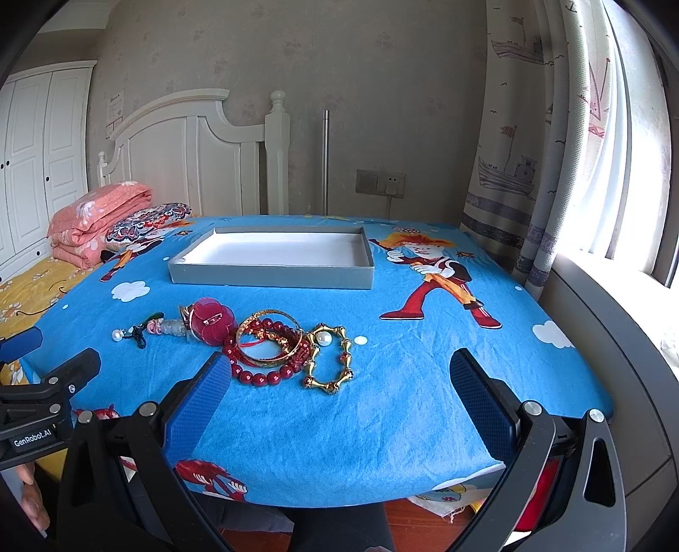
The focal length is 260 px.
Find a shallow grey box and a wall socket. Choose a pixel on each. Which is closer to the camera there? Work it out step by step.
Shallow grey box: pixel (333, 257), depth ≈ 42.1 cm
Wall socket: pixel (376, 183), depth ≈ 90.3 cm
Depths: 42.1 < 90.3
Closer: shallow grey box
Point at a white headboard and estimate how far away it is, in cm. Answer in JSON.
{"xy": [178, 144], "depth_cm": 94.7}
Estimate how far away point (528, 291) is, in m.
0.366
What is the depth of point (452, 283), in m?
0.368
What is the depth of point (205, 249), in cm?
42.7
